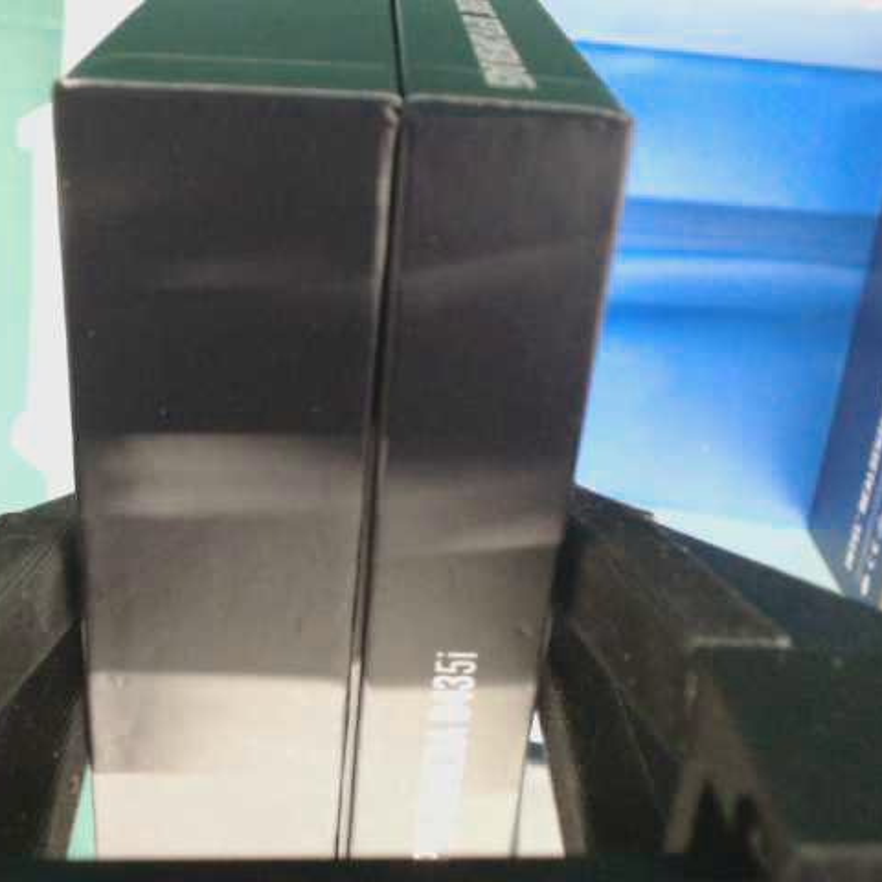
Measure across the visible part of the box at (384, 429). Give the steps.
Physical size ≈ 4.6 cm
Endpoints: (74, 429), (579, 429)
Apparent size = 579 − 74 = 505 px
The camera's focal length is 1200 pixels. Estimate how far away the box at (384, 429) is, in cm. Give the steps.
Depth = focal length × physical size ÷ apparent size = 1200 × 4.6 ÷ 505 = 10.9 cm
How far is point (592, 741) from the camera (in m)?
0.13
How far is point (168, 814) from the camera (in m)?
0.13
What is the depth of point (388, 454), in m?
0.11
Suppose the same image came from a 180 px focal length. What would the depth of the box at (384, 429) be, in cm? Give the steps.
Depth = focal length × physical size ÷ apparent size = 180 × 4.6 ÷ 505 = 1.6 cm
